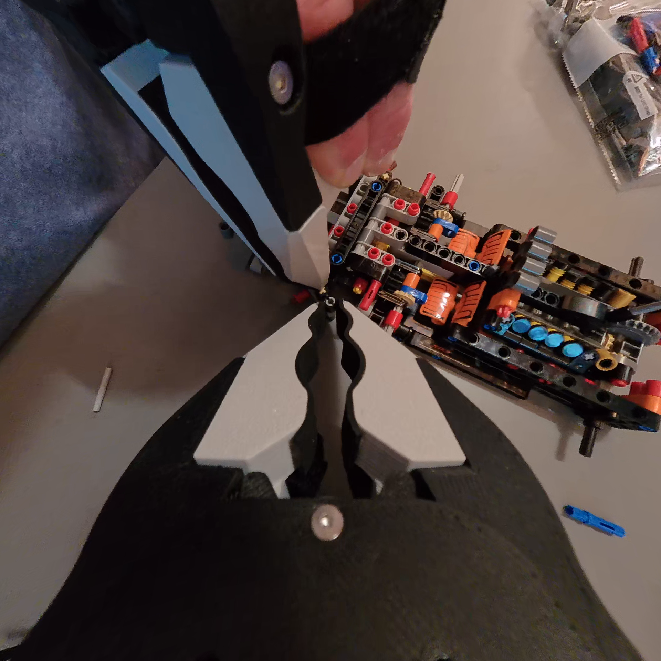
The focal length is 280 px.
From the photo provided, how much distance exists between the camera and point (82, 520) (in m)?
0.14

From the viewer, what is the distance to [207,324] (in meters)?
0.17

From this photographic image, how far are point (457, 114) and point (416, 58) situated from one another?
0.20m

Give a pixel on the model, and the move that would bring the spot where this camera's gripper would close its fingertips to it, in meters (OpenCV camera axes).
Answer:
(483, 304), offset (0.078, 0.001, -0.010)

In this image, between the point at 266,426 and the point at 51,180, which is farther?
the point at 51,180

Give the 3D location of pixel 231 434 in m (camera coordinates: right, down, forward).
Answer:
(-0.025, 0.026, 0.069)

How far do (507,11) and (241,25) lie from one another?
0.37 metres

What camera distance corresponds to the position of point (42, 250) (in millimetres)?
157

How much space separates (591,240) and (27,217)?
33.7cm

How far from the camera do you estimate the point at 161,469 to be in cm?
6.1

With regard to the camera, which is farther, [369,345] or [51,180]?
[51,180]

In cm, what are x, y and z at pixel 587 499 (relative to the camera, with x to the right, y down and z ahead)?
(13.0, 8.6, 14.1)

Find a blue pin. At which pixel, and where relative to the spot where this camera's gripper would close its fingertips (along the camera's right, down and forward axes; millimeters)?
(594,520), offset (126, 106, -19)

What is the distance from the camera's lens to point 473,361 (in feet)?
0.50

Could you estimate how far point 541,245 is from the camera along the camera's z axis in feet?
0.41

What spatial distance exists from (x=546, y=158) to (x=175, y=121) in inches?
9.85

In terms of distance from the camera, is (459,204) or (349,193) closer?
(349,193)

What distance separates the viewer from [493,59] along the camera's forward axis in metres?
0.23

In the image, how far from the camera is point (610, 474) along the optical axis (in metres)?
0.14

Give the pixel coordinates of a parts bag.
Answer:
(615,82)
